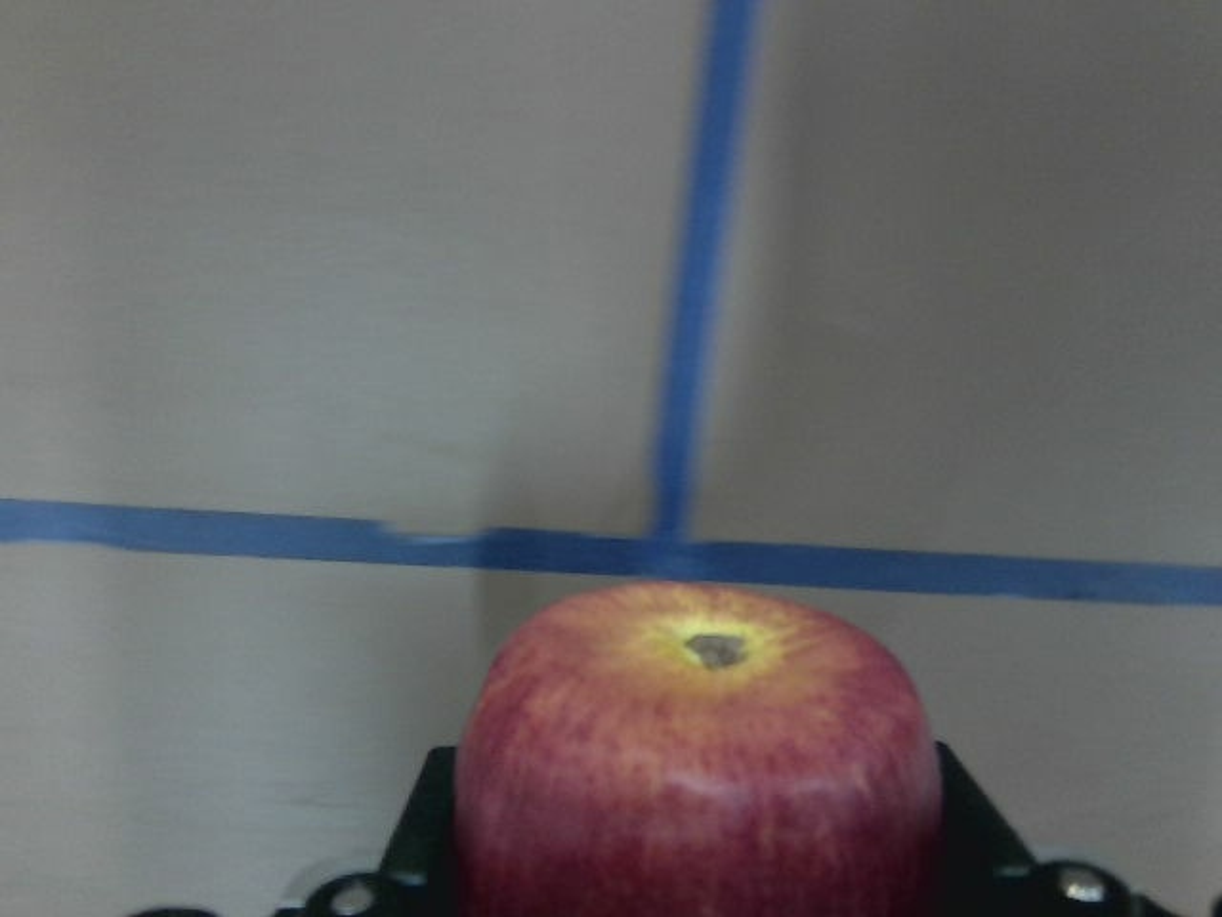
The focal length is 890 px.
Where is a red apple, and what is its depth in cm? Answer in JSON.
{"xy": [680, 749], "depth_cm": 12.0}
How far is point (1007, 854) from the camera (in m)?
0.112
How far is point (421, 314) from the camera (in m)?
0.190
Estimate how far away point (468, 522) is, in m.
0.200
